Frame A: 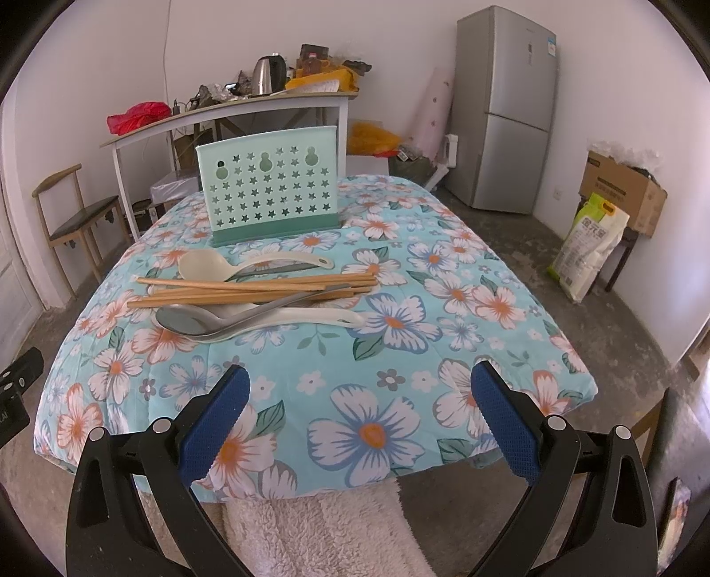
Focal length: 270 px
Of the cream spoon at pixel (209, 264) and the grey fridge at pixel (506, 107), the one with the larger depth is the grey fridge.
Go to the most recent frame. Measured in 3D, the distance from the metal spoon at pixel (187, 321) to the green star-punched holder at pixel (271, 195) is 192 millimeters.
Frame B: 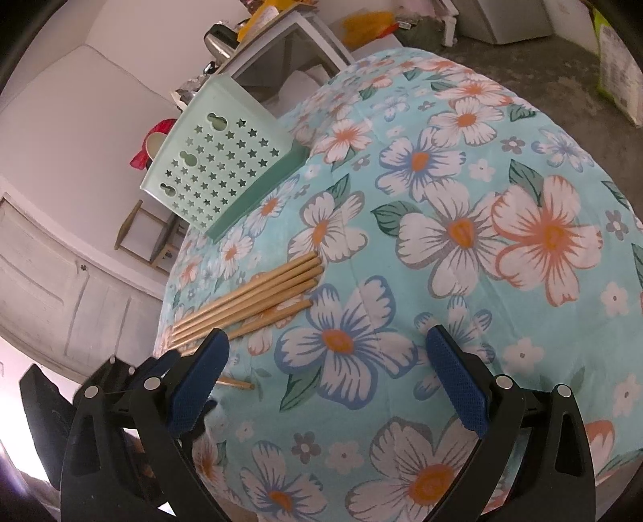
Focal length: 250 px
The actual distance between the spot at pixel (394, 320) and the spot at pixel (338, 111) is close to 246 millimeters.
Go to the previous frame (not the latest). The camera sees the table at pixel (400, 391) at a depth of 169 millimeters.
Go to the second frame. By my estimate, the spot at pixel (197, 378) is 73 millimeters from the camera.
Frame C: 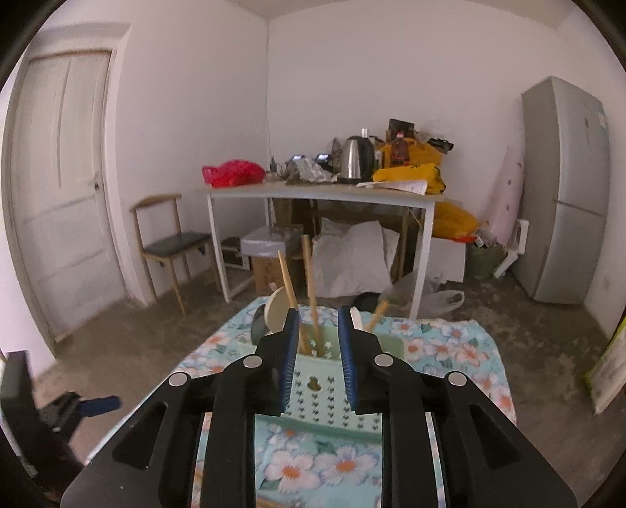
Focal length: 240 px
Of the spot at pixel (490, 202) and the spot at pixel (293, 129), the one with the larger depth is the spot at pixel (293, 129).
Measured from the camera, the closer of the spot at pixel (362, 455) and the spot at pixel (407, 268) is the spot at pixel (362, 455).
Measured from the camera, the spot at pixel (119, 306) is 1272 millimeters away.
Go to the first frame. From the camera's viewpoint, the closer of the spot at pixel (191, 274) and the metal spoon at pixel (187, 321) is the metal spoon at pixel (187, 321).
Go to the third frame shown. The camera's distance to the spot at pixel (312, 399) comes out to 234 millimeters.
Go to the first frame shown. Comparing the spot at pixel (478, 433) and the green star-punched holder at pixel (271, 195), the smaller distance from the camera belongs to the spot at pixel (478, 433).
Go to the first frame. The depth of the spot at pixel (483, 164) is 1563 millimeters.
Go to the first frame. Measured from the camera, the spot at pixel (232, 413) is 84 millimeters away.
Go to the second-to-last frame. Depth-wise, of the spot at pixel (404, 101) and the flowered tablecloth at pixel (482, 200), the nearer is the flowered tablecloth at pixel (482, 200).
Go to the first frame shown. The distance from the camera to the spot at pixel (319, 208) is 344 millimeters.
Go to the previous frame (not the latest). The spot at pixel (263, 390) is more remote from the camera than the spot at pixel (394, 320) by 23 millimeters.
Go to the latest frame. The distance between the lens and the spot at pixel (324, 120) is 1957 millimeters.
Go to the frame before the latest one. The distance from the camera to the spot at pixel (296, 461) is 96 millimeters.
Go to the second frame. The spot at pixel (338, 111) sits 247 millimeters from the camera.
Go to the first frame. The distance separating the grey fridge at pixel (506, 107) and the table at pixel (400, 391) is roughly 1931 millimeters.
